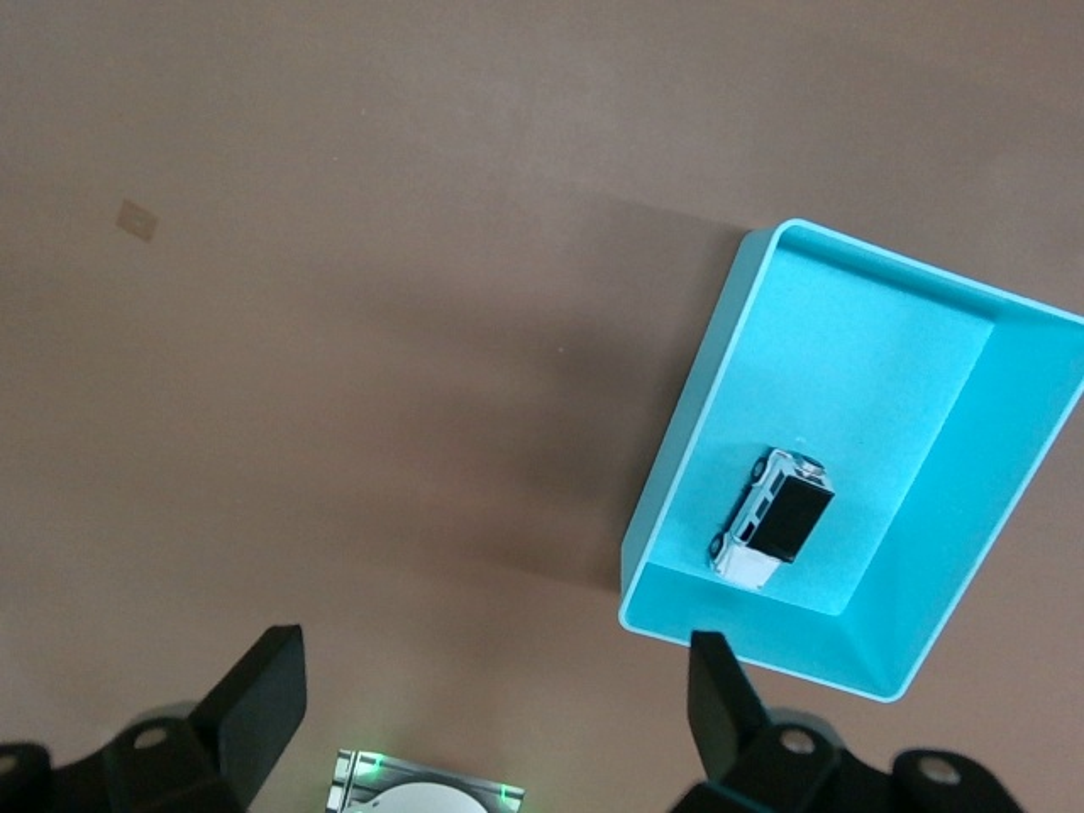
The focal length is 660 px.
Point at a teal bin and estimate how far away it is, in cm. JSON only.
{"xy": [927, 381], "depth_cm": 54.1}
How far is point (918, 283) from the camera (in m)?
0.49
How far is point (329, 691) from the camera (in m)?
0.65
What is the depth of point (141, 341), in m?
0.55
